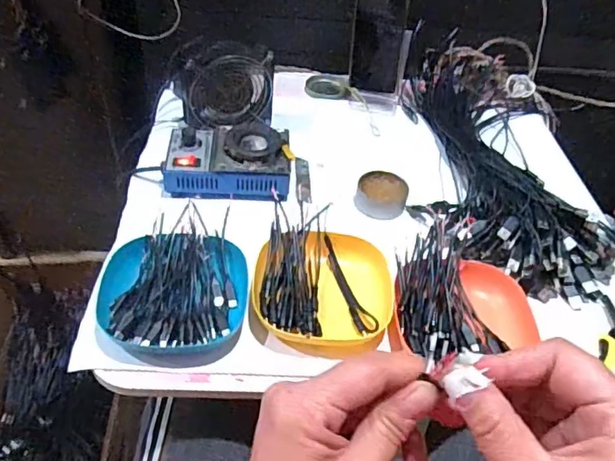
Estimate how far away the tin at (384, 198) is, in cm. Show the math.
Edge pixels: (354, 195), (408, 195)
True size ≈ 6.8 cm
Size in pixels = 408 − 354 = 54 px
Focal length ≈ 540 px
Depth = focal length × true size ÷ size in pixels = 540 × 6.8 ÷ 54 = 68.0 cm
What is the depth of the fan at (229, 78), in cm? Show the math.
Edge pixels: (173, 83), (272, 83)
True size ≈ 13.5 cm
Size in pixels = 272 − 173 = 99 px
Depth = focal length × true size ÷ size in pixels = 540 × 13.5 ÷ 99 = 73.6 cm
